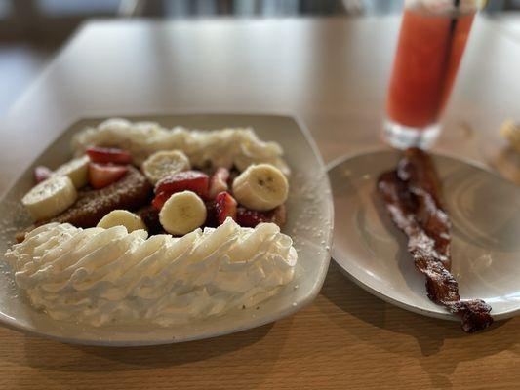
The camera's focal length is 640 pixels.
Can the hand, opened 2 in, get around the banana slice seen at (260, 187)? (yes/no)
yes
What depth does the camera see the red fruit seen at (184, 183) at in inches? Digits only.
16.8
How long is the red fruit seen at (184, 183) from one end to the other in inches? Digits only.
1.4
